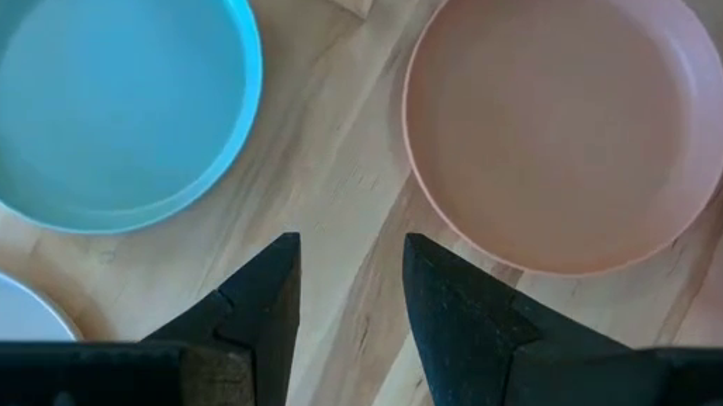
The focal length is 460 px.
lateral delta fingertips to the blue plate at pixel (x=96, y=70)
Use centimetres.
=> 14.5 centimetres left.
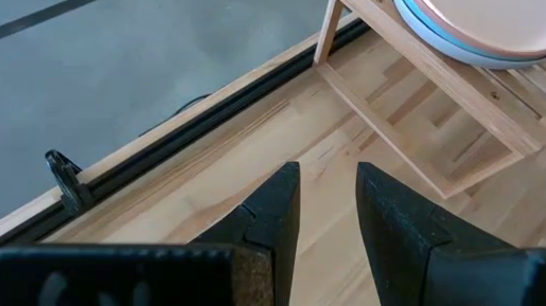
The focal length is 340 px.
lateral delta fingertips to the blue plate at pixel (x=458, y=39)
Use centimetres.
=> 12.2 centimetres right.
